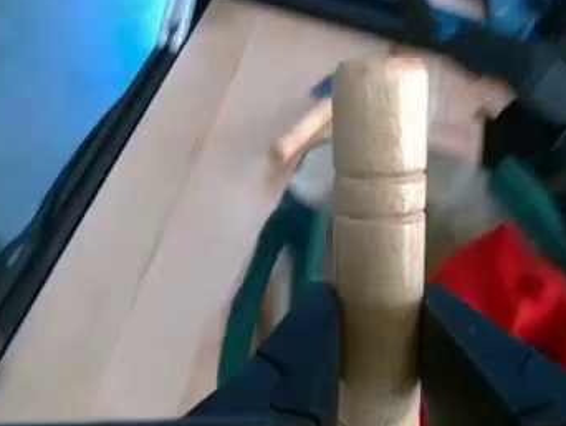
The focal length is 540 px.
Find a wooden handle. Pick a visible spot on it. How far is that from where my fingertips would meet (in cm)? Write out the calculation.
Where the fingertips would meet: pixel (385, 303), depth ≈ 10.9 cm
Wooden handle: pixel (383, 85), depth ≈ 8.8 cm
Ahead = object depth - fingertip depth = 8.8 - 10.9 = -2.1 cm
Right of the fingertips ≈ -0.2 cm
Down from the fingertips ≈ -3.9 cm
Distance = √(ahead² + right² + down²) = √((-2.1)² + (-0.2)² + (-3.9)²) = 4.4 cm
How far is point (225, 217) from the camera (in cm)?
36.7
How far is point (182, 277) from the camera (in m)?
0.330
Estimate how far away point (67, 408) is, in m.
0.267
